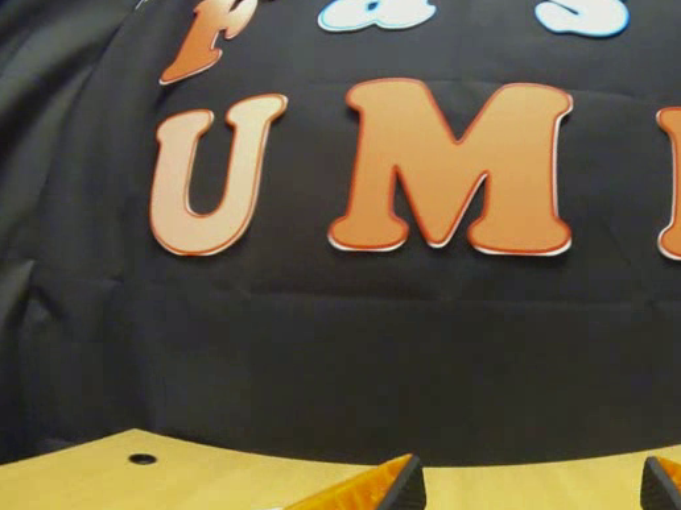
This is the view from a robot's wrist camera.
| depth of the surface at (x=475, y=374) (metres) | 0.663 |
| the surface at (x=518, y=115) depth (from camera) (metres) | 0.689 |
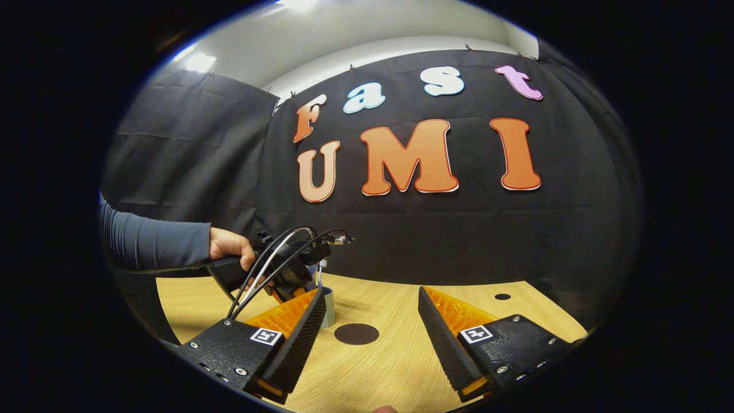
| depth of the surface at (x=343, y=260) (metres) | 0.794 |
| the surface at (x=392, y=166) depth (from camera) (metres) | 0.672 |
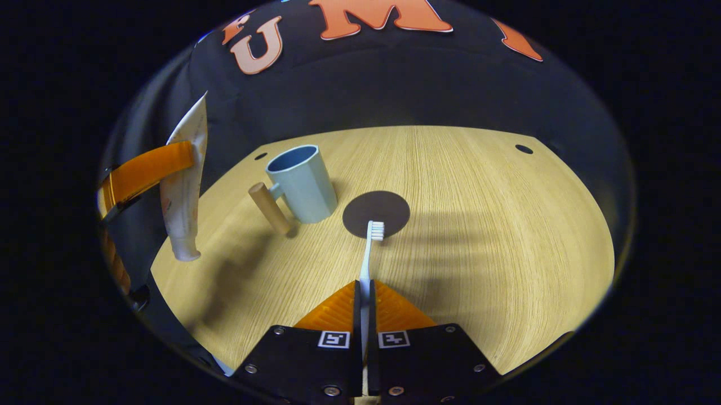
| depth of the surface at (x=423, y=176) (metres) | 0.281 |
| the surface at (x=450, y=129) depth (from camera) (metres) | 0.451 |
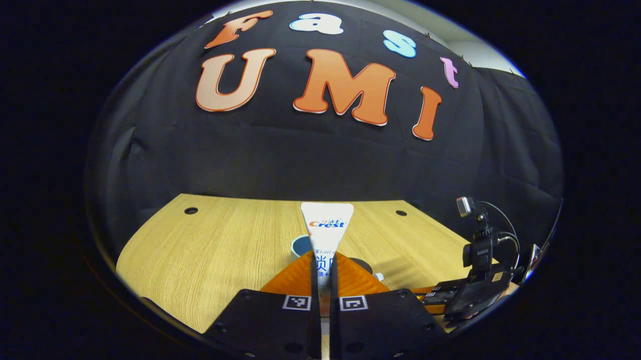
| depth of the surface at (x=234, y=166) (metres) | 0.571 |
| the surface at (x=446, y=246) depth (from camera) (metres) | 0.424 |
